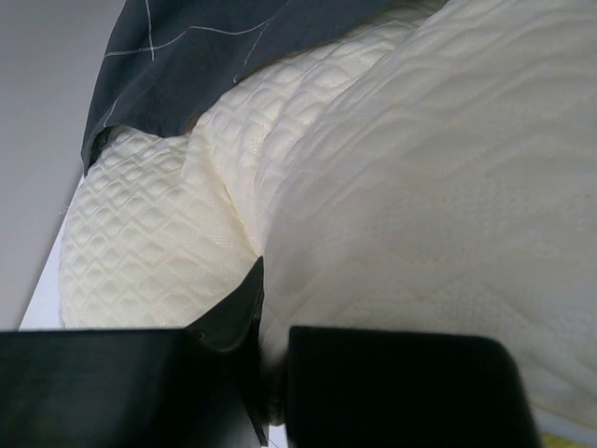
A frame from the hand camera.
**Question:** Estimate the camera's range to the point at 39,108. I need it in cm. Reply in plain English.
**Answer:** From the viewpoint of this photo, the point at 39,108 is 36 centimetres away.

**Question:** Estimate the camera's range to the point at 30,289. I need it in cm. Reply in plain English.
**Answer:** From the viewpoint of this photo, the point at 30,289 is 46 centimetres away.

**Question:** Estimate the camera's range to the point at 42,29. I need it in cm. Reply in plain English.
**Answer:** From the viewpoint of this photo, the point at 42,29 is 32 centimetres away.

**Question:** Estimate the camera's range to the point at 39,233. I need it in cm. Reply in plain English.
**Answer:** From the viewpoint of this photo, the point at 39,233 is 43 centimetres away.

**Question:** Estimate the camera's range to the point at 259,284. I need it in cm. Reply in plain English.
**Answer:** From the viewpoint of this photo, the point at 259,284 is 11 centimetres away.

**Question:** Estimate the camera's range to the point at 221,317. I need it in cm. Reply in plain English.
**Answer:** From the viewpoint of this photo, the point at 221,317 is 9 centimetres away.

